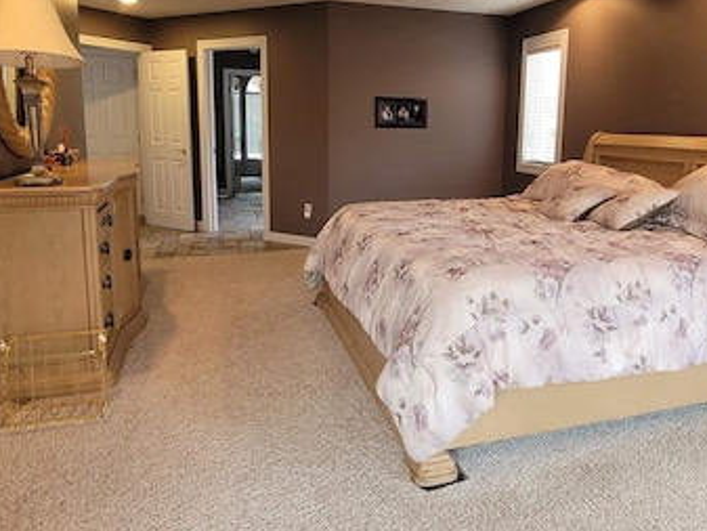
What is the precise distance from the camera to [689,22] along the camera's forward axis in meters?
3.36

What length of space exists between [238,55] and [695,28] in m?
7.29

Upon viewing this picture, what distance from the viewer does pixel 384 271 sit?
2437 millimetres

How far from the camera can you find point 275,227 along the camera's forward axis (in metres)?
5.96

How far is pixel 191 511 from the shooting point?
1966 mm

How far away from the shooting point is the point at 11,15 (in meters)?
2.32

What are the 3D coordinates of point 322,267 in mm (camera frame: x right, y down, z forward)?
(-174, -8, 3443)

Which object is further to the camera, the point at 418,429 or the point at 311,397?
the point at 311,397

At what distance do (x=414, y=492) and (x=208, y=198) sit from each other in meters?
4.92

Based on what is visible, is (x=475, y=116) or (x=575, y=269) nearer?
(x=575, y=269)

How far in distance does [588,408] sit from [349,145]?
3670mm

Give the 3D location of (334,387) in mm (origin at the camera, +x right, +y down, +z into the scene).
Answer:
(-76, 571, 2802)

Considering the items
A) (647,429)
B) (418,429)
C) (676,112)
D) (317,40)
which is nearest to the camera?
(418,429)

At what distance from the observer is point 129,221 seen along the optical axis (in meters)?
3.35

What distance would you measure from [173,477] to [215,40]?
4.85 m

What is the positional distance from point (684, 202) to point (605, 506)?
5.40 feet

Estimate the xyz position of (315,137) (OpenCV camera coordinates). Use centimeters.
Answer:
(-34, -127, 539)

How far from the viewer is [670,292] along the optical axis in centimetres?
217

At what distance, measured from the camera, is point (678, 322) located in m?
2.18

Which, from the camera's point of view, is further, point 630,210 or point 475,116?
point 475,116

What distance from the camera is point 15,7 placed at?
233 centimetres

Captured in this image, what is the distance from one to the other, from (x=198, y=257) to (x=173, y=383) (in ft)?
8.50

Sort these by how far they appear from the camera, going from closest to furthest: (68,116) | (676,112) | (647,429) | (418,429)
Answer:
(418,429)
(647,429)
(676,112)
(68,116)
